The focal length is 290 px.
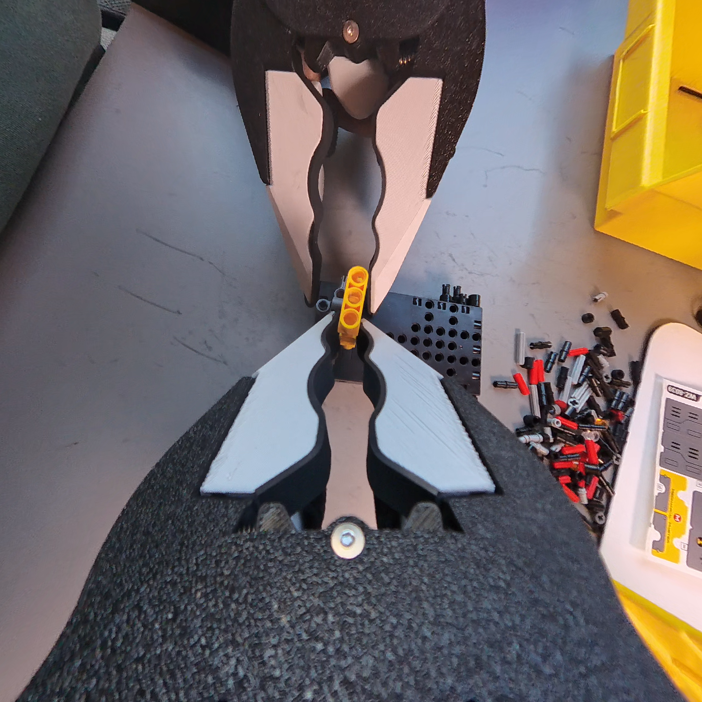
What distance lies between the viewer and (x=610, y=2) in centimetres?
28.1

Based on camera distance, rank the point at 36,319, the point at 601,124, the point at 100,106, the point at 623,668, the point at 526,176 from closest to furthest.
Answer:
the point at 623,668
the point at 36,319
the point at 100,106
the point at 526,176
the point at 601,124

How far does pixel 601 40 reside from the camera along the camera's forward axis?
273mm

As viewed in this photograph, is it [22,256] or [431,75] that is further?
[22,256]

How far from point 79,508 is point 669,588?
1.245ft

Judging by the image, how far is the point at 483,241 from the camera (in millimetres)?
223

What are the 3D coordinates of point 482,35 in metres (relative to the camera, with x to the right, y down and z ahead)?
(0.047, -0.113, 0.105)

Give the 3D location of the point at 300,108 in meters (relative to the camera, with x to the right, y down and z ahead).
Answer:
(-0.021, -0.101, 0.123)

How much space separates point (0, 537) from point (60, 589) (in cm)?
4.0

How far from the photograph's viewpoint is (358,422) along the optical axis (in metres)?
0.189

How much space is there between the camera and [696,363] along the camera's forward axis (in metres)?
0.236

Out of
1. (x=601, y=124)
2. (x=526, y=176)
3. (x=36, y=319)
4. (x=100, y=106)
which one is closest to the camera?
(x=36, y=319)

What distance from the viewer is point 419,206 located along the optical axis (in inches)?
5.30

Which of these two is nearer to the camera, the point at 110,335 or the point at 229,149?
the point at 110,335

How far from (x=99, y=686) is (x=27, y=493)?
0.183 metres

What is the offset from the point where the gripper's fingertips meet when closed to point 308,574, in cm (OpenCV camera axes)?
(-0.7, 5.0, -10.5)

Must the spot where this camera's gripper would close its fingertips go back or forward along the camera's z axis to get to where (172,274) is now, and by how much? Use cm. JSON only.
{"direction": "forward", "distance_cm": 2.9}

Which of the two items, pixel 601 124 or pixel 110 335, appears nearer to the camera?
pixel 110 335

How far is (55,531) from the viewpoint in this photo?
15.4 centimetres

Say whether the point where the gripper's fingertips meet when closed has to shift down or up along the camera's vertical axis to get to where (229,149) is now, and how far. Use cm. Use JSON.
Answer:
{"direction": "up", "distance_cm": 12.1}

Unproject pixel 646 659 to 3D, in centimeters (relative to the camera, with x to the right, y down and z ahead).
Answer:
(4.3, 4.5, 4.3)

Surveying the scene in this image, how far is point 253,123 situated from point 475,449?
0.152 meters

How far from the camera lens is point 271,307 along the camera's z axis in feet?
0.622

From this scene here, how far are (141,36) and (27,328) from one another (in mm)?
205

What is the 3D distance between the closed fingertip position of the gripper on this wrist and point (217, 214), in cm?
12.1

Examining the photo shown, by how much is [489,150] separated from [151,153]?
245mm

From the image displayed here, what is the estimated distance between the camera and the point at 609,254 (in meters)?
0.241
